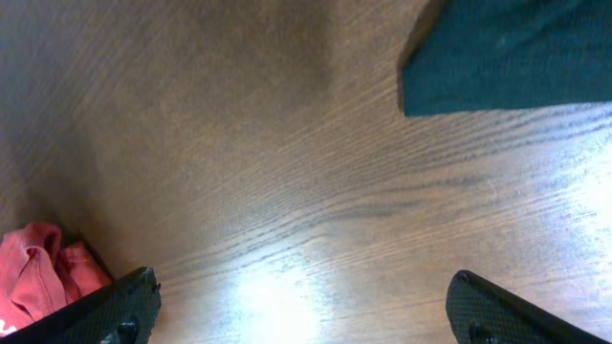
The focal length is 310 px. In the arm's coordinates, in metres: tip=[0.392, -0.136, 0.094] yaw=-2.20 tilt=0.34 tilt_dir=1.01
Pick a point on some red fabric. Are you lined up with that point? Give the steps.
Red fabric: at (50, 275)
Where the gripper would land: (362, 157)
Gap right in the image ~ -0.278 m
Gap up in the image ~ -0.145 m
Image right, in the arm's axes = (cos(yaw), sin(yaw)) = (cos(-2.20), sin(-2.20)) = (-0.589, -0.808)
Image up, in the arm's axes = (-sin(yaw), cos(yaw)) = (0.808, -0.589)
Move = gap right * image right + gap up * image up = -0.278 * (-0.589, -0.808) + (-0.145) * (0.808, -0.589) = (0.047, 0.310) m
New position = tip + move = (0.392, -0.136) + (0.047, 0.310) = (0.439, 0.174) m
Length of the move = sqrt(0.047**2 + 0.310**2) = 0.314 m
Lined up (within 0.02 m)? 0.314 >= 0.02, so no
